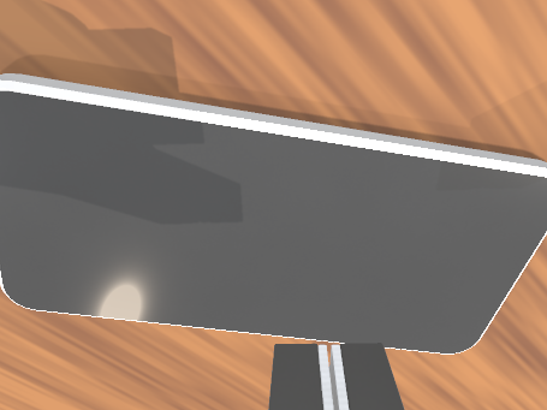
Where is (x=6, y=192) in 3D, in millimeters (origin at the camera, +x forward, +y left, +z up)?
(122, 72, 3)

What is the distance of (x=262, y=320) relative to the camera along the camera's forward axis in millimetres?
152

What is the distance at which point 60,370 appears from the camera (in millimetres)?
177

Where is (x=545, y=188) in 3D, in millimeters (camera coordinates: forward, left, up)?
(124, -75, 5)

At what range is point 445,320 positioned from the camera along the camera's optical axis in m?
0.153

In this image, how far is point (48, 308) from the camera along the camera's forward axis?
0.482ft

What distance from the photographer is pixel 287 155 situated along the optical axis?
0.117 m

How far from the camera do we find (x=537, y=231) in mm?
133

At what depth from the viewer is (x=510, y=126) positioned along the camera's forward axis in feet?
0.403

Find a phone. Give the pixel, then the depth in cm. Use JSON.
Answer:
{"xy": [249, 218], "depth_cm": 12.8}

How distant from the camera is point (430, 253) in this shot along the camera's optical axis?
0.448 ft

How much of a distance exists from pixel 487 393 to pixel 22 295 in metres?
0.182
